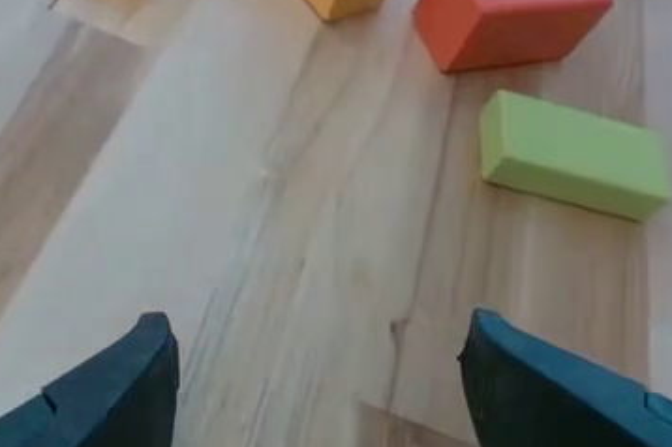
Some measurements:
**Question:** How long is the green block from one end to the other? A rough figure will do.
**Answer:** 63 millimetres.

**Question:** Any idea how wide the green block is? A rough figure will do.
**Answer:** 32 millimetres.

